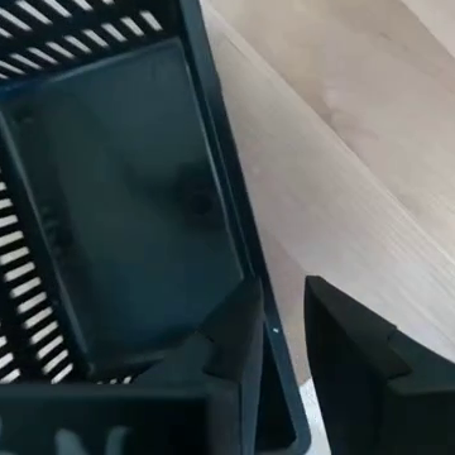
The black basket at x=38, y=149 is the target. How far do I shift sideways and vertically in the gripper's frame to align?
left: 3.9 in, up: 1.0 in
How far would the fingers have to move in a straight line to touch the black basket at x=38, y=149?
5.0 in
